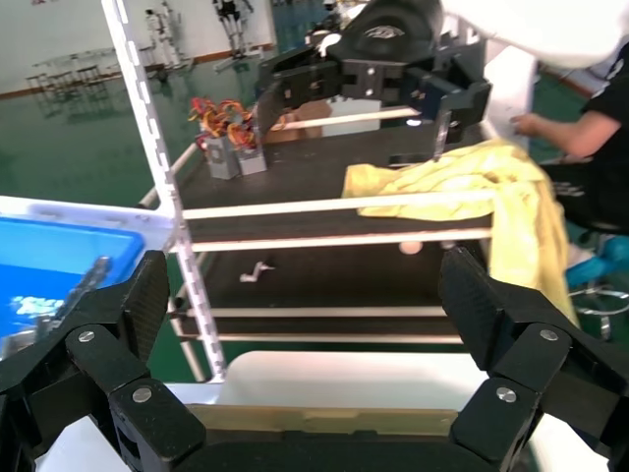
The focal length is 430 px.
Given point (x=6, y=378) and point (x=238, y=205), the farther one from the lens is point (x=238, y=205).
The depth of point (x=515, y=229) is 122 cm.
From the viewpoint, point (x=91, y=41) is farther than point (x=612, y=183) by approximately 417 cm.
